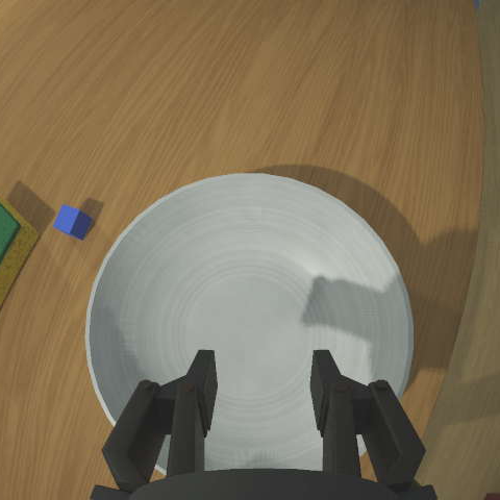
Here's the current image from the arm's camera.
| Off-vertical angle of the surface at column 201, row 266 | 62 deg |
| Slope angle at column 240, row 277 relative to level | 2 deg |
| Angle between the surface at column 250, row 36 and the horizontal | 0 deg |
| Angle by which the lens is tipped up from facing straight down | 15 deg |
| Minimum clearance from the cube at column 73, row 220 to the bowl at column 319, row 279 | 0.059 m |
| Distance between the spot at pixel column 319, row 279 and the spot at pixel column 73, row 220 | 0.182 m |
